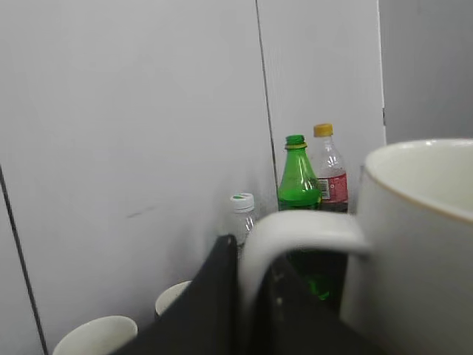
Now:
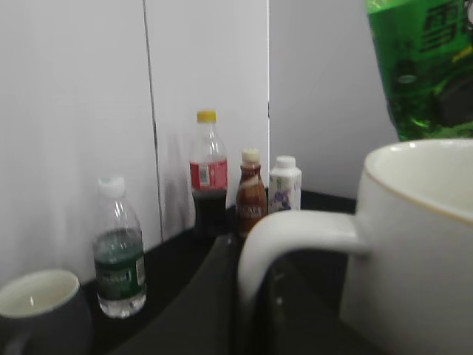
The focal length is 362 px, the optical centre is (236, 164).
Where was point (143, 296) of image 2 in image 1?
hidden
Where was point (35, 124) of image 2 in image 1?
[176, 150]
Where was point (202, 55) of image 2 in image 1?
[314, 71]
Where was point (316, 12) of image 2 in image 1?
[434, 10]
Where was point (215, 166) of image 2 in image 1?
[334, 179]
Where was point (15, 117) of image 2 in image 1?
[162, 145]
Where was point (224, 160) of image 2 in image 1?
[343, 173]
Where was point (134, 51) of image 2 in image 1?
[252, 76]
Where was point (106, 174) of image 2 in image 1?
[232, 191]
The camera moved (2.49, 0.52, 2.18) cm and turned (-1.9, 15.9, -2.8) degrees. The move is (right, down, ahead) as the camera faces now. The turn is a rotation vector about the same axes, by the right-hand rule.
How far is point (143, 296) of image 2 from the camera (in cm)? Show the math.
Same point in image 1: hidden, so can't triangulate
Estimated depth ≈ 47.5 cm
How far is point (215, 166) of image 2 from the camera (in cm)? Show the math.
Same point in image 1: (334, 179)
Lens distortion: small
With the camera's turn undone = (334, 179) rotated by (1.9, -15.9, 2.8) degrees = (231, 169)
Disparity in x = 231 - 215 = 16 px
Pixels from centre = 231 - 236 = -5 px
Depth = (focal length * move right - pixels from centre * move ahead) / disparity = (362 * 2.49 - (-5) * 2.18) / 16 = (901.38 - (-10.9)) / 16 = 912.28 / 16 = 57.0 cm
